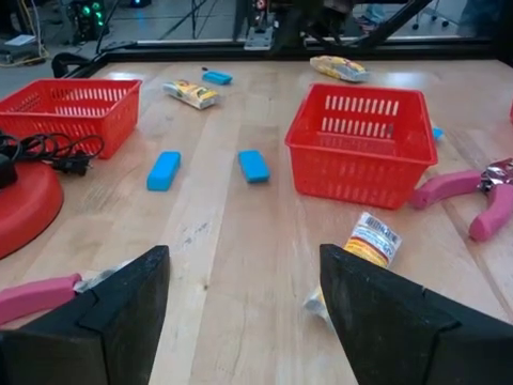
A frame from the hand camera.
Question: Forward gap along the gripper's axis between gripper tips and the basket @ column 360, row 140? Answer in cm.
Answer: Approx. 29.2 cm.

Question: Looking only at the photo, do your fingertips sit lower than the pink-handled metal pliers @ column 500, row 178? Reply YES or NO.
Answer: YES.

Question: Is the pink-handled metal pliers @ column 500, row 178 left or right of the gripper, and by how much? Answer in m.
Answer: 0.246 m right.

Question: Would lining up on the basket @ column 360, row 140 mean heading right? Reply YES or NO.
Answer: YES

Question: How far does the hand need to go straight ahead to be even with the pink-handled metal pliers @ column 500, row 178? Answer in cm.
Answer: That'd be 19.4 cm.

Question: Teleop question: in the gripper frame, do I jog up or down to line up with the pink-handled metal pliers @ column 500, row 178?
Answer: Move down.

